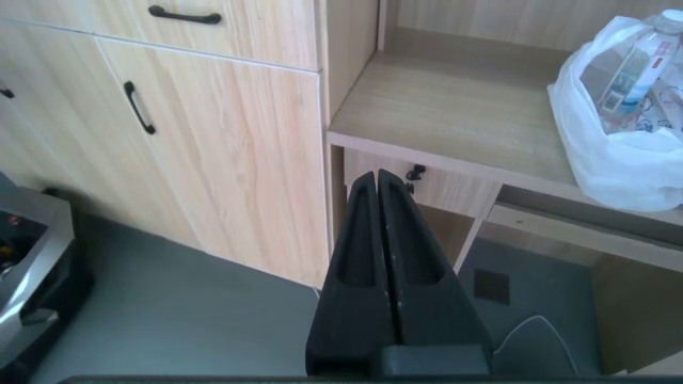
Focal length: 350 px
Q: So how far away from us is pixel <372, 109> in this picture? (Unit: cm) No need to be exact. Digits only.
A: 60
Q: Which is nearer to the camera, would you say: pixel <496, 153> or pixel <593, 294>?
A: pixel <496, 153>
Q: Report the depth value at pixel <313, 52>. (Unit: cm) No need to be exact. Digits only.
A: 47
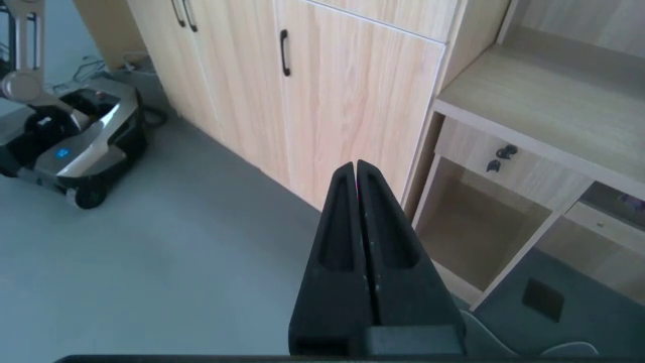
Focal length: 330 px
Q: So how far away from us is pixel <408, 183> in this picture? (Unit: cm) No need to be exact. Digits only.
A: 78
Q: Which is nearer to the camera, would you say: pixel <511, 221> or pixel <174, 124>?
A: pixel <511, 221>
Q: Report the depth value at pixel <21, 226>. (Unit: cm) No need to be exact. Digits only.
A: 109
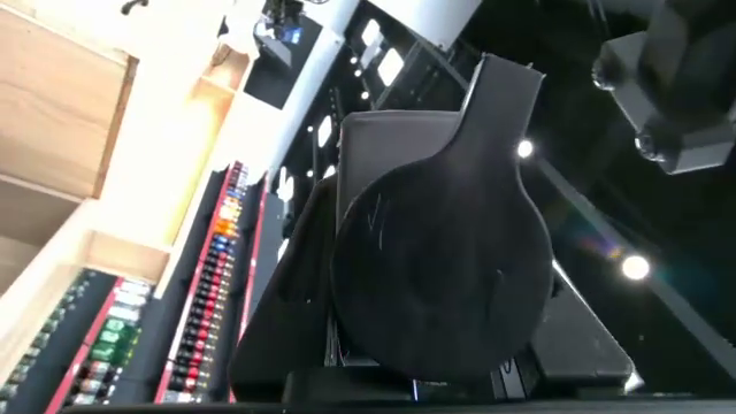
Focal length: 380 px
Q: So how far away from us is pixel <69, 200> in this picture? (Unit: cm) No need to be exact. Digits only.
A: 69
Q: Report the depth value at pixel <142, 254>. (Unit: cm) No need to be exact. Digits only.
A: 81
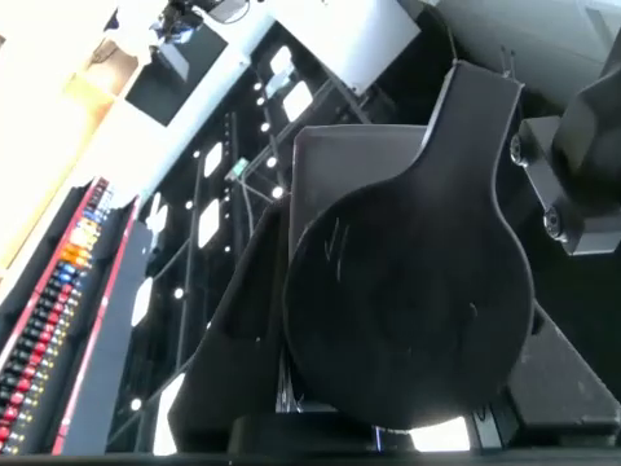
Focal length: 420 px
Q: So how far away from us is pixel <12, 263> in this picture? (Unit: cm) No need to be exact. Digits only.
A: 75
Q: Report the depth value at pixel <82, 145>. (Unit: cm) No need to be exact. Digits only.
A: 106
